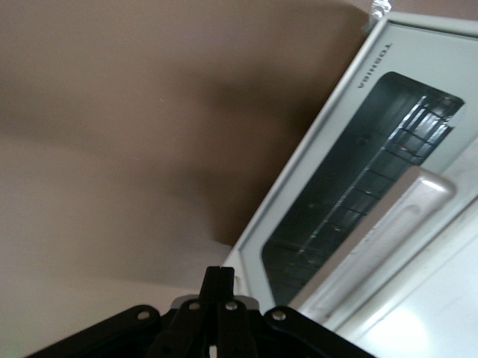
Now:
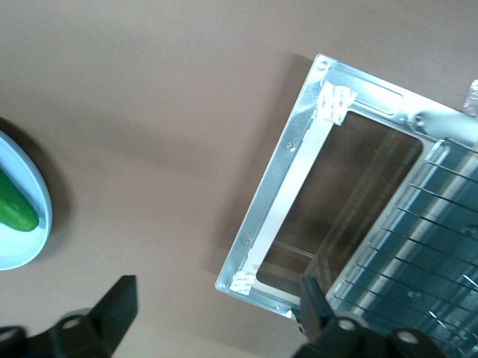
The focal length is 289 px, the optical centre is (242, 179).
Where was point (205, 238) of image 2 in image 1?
[93, 165]
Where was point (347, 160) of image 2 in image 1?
[256, 67]
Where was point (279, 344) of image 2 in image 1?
[190, 271]
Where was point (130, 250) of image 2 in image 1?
out of view
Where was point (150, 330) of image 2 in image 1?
[36, 281]
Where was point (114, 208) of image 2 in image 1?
out of view
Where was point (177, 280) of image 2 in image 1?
[63, 220]
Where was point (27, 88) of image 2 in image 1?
out of view
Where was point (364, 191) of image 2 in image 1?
[273, 104]
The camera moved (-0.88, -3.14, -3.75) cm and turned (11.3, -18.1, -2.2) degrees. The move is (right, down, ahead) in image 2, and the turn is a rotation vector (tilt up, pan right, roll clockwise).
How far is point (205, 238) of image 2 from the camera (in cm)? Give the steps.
Match in image 1: (93, 165)
Lens distortion: small
Without the rotation = (93, 165) rotated by (-11.3, 18.1, 2.2) degrees = (194, 218)
Shift in y = 218 - 238 = -20 px
Pixels from centre = 218 - 179 = 39 px
Depth = (focal length * move down - pixels from centre * move ahead) / shift = (289 * (-3.14) - 39 * (-3.75)) / (-20) = (-907.46 - (-146.25)) / (-20) = -761.21 / (-20) = 38.1 cm
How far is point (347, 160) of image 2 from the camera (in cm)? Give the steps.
Match in image 1: (256, 67)
Lens distortion: small
Without the rotation = (256, 67) rotated by (-11.3, 18.1, 2.2) degrees = (352, 126)
Shift in y = 126 - 160 = -34 px
Pixels from centre = 126 - 179 = -53 px
Depth = (focal length * move down - pixels from centre * move ahead) / shift = (289 * (-3.14) - (-53) * (-3.75)) / (-34) = (-907.46 - 198.75) / (-34) = -1106.21 / (-34) = 32.5 cm
